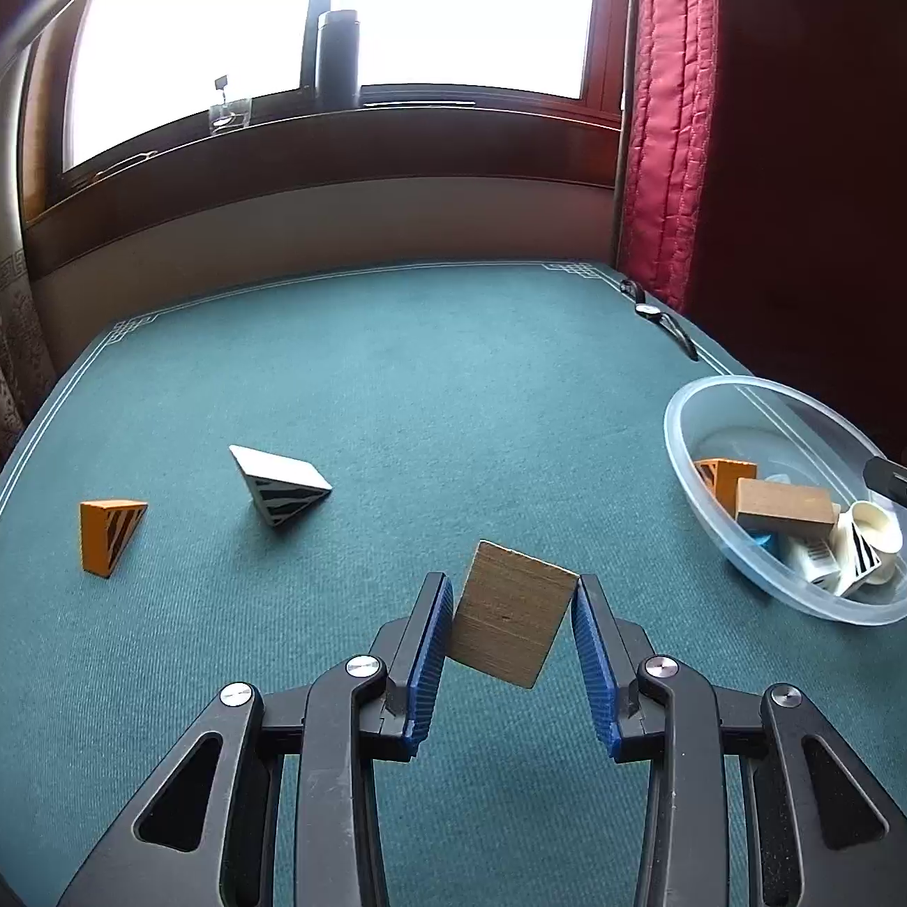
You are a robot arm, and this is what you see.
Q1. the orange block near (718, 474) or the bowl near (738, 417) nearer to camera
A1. It looks like the orange block is nearer.

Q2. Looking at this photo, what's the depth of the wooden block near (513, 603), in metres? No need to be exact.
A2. I'd say 0.12 m.

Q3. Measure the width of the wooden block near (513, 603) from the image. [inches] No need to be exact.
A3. Something like 1 in.

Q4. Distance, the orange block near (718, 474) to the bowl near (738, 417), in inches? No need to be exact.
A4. Estimated: 4 in.

